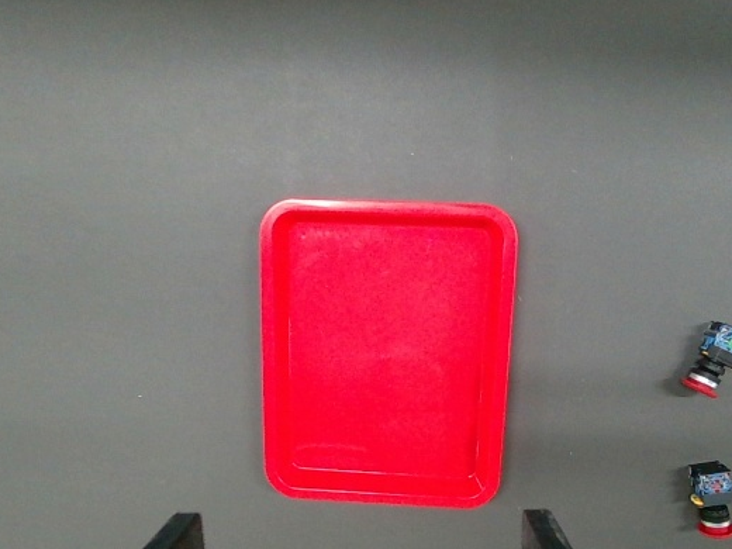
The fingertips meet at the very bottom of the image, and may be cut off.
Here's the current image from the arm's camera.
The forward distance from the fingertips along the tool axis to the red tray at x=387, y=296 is 44 cm.
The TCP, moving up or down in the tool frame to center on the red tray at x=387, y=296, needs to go 7 cm up.
